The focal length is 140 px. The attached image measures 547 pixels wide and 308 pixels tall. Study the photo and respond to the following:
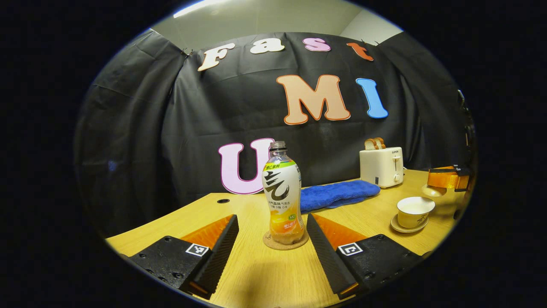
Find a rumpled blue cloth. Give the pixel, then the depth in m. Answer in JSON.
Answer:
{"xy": [338, 193], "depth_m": 0.382}

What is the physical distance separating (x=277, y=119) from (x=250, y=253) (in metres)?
0.634

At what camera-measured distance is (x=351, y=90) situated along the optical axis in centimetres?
60.0

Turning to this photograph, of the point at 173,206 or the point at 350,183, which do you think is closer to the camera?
the point at 350,183

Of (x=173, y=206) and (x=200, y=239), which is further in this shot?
(x=173, y=206)

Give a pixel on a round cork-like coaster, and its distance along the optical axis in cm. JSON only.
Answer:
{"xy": [285, 243], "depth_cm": 20.5}

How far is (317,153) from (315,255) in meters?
0.559

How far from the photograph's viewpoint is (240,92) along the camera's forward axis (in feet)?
2.187

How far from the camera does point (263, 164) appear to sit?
2.202 ft

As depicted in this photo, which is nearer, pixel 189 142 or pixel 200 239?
pixel 200 239

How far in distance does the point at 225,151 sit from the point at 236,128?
15.5 centimetres

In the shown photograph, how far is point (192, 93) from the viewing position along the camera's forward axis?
2.225 feet

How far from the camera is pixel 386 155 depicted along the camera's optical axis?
38.7 centimetres

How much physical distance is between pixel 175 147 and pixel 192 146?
102 mm

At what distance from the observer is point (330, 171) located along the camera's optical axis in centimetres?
66.7

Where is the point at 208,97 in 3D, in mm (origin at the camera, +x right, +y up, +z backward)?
(-399, 408, -692)

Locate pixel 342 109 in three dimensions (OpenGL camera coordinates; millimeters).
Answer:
(357, 281, -616)

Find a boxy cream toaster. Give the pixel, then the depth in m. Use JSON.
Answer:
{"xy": [381, 165], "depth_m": 0.409}

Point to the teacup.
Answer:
(414, 211)

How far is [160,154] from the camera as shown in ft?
1.867

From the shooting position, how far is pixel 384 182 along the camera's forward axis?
1.295 feet

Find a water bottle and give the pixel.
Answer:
(282, 197)
